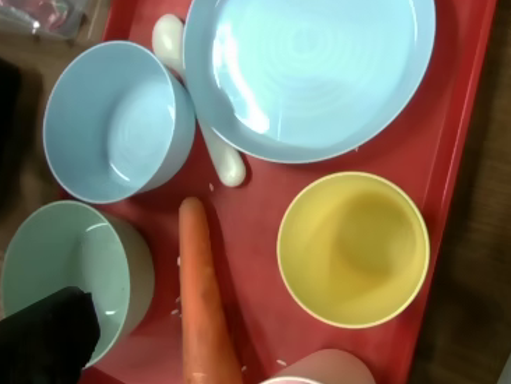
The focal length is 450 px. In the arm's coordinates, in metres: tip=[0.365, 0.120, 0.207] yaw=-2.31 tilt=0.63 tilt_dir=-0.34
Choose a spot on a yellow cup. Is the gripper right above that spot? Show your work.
Yellow cup: at (353, 249)
Spot straight below the gripper: (391, 246)
Error right in the picture ≈ -0.024 m
Error up in the picture ≈ -0.002 m
Picture right, in the arm's axes = (cos(yaw), sin(yaw)) = (cos(-2.31), sin(-2.31)) = (-0.674, -0.739)
Picture up, in the arm's axes = (-sin(yaw), cos(yaw)) = (0.739, -0.674)
Move = error right × picture right + error up × picture up = -0.024 × (-0.674, -0.739) + (-0.002) × (0.739, -0.674) = (0.015, 0.019) m
Goal = tip + move = (0.365, 0.120) + (0.015, 0.019) = (0.380, 0.139) m
Distance to move = √(0.015² + 0.019²) = 0.024 m
Lined up (within 0.02 m)? 0.024 ≥ 0.02, so no
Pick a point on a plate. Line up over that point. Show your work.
Plate: at (309, 28)
Spot straight below the gripper: (391, 246)
Error right in the picture ≈ -0.059 m
Error up in the picture ≈ 0.153 m
Picture right, in the arm's axes = (cos(yaw), sin(yaw)) = (cos(-2.31), sin(-2.31)) = (-0.674, -0.739)
Picture up, in the arm's axes = (-sin(yaw), cos(yaw)) = (0.739, -0.674)
Move = error right × picture right + error up × picture up = -0.059 × (-0.674, -0.739) + 0.153 × (0.739, -0.674) = (0.153, -0.060) m
Goal = tip + move = (0.365, 0.120) + (0.153, -0.060) = (0.518, 0.060) m
Distance to move = √(0.153² + (-0.060)²) = 0.164 m
Lined up before the move (within 0.02 m)? 0.164 ≥ 0.02, so no
